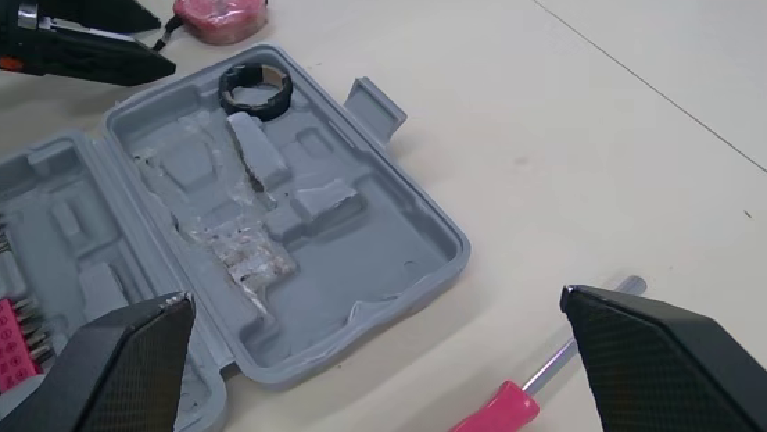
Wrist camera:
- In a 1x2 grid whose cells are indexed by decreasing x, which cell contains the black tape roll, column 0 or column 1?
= column 1
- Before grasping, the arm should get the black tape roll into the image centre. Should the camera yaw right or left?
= left
